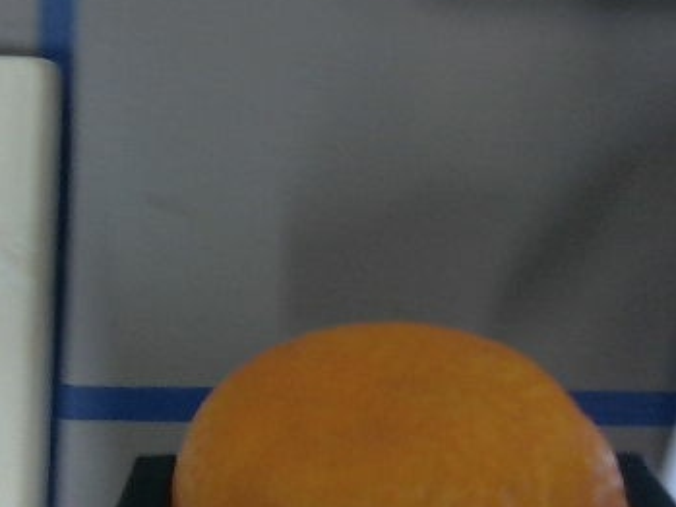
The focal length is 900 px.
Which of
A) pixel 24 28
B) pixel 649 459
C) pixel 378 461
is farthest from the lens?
pixel 649 459

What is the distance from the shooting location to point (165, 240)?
0.24 metres

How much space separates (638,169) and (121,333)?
5.82 inches

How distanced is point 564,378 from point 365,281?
2.41 inches

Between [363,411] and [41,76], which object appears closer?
[363,411]

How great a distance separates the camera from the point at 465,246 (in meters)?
0.25

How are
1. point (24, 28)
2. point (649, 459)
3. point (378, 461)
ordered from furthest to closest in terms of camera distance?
point (649, 459), point (24, 28), point (378, 461)

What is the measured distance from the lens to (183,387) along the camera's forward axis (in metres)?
0.25

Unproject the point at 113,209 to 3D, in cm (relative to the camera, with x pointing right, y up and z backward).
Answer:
(-6.1, 1.2, -24.1)

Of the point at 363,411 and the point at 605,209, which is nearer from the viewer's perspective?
the point at 363,411

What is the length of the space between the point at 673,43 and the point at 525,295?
7.8 cm

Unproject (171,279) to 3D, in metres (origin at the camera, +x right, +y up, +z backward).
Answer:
(-0.046, -0.007, -0.246)

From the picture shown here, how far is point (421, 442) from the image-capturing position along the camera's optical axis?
0.12 metres

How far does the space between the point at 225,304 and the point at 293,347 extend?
0.10m

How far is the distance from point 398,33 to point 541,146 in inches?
1.94

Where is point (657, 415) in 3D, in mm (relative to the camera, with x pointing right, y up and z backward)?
(88, -44, -256)

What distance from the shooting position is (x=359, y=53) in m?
0.24

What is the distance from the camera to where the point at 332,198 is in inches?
9.57

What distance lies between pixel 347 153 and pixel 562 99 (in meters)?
0.06

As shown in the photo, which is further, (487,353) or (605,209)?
(605,209)

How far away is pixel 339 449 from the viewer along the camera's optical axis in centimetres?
12.5

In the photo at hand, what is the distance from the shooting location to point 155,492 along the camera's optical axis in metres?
0.14

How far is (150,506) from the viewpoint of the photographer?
13.8 centimetres
